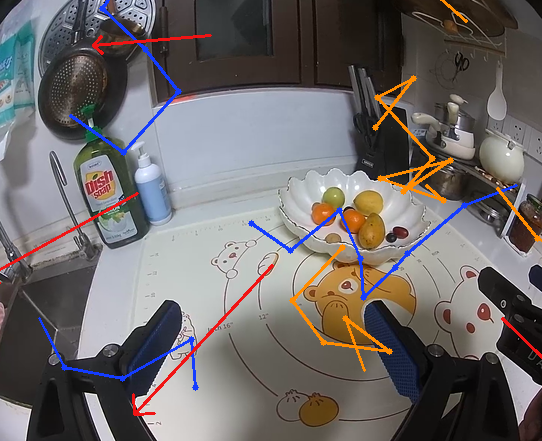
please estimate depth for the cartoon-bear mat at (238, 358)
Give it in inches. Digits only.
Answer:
9.3
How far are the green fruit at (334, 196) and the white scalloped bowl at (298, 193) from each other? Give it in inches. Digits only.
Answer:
3.0
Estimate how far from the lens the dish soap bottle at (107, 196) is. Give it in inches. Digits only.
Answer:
14.0
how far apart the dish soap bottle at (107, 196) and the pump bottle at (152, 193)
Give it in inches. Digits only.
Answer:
3.9
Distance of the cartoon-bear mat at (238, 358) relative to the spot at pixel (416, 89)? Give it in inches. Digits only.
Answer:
34.8
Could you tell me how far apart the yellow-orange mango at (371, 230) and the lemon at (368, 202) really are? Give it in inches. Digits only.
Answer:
3.9
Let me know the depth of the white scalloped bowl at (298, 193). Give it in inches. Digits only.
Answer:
18.9
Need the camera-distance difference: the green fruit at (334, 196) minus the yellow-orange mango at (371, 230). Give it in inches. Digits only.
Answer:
4.3
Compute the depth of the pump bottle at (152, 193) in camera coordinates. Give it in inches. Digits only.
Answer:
17.0
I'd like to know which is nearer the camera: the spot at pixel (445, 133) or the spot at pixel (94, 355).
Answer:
spot at pixel (94, 355)
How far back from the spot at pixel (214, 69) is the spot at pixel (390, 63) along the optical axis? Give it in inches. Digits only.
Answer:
4.5
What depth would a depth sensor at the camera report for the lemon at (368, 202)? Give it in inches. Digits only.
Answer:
17.1
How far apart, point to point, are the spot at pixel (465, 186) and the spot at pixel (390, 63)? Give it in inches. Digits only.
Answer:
18.6
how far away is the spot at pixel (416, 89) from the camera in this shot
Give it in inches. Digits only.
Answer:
22.7
